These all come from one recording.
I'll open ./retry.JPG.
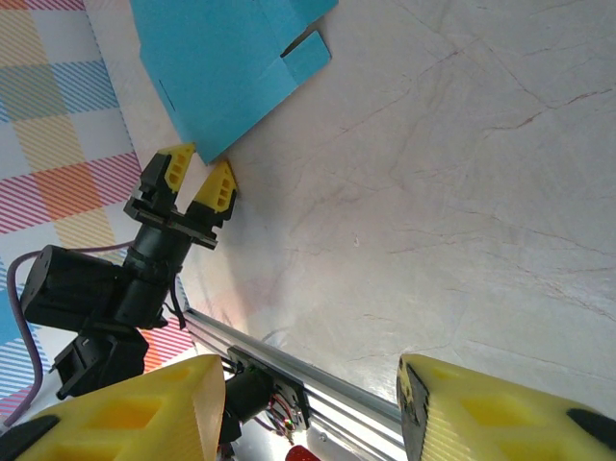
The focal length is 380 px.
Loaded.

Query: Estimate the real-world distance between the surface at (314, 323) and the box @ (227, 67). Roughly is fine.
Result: 272 mm
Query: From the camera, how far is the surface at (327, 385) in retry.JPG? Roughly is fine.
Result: 442 mm
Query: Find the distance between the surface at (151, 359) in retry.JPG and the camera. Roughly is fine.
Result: 789 mm
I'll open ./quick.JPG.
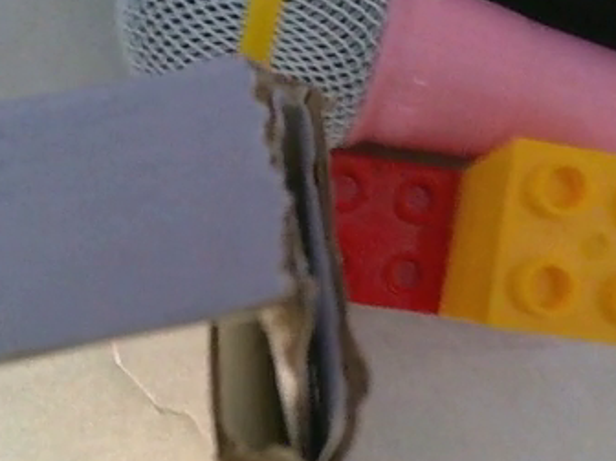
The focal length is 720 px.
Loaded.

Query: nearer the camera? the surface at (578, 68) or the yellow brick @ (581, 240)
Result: the yellow brick @ (581, 240)
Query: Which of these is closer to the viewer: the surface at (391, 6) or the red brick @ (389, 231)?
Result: the surface at (391, 6)
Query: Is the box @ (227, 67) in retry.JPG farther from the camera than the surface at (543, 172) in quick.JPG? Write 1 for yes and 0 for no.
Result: 1
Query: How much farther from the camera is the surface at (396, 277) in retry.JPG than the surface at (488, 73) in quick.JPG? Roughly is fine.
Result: 157 mm
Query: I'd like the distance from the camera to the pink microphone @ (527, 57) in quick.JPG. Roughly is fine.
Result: 141 mm
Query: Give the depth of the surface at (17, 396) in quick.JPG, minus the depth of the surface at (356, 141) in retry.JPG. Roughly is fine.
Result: -111 mm
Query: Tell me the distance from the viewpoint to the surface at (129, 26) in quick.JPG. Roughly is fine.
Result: 137 mm
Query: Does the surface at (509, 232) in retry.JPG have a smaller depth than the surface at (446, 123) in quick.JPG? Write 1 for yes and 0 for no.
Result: 0
